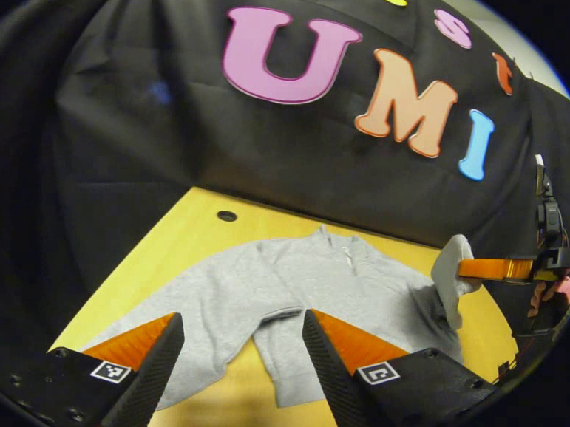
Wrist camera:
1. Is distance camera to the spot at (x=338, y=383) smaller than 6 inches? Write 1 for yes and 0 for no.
1
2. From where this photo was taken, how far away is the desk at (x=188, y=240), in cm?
I'd say 46.1 centimeters.
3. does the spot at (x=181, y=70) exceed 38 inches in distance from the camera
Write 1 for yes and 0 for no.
0
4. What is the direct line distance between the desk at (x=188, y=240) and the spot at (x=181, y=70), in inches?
About 19.0 inches apart.
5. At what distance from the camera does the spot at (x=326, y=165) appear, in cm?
Somewhere near 63.2 centimeters.
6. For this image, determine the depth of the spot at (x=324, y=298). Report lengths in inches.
16.7 inches or so.
